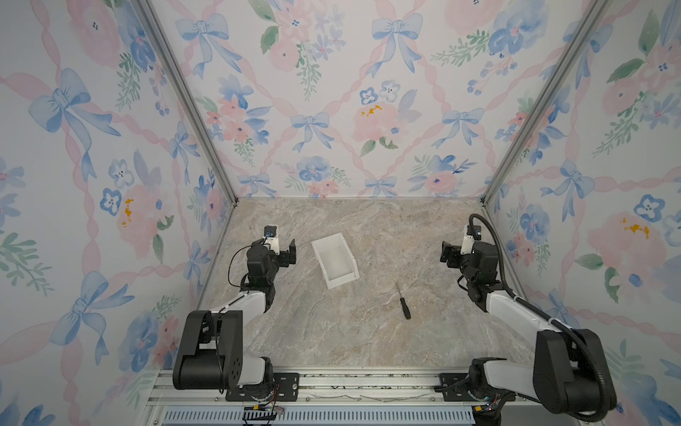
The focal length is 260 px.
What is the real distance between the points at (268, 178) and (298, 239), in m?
0.320
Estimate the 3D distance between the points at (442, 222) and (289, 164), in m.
0.701
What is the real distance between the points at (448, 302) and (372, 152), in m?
0.636
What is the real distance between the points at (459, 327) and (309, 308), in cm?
49.9
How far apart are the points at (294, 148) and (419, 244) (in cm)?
63.5
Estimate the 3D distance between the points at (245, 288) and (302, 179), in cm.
60.5
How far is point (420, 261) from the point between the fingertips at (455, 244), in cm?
16.7
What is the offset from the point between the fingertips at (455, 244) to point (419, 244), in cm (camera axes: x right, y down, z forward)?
-7.4, 1.3, 17.3
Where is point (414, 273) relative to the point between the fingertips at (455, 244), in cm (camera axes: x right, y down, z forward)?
-11.5, 11.6, 9.4
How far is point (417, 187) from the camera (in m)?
1.219
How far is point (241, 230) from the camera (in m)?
1.119
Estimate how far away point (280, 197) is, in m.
1.260
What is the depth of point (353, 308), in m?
0.907
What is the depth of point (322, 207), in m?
1.200
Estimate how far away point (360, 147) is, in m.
1.057
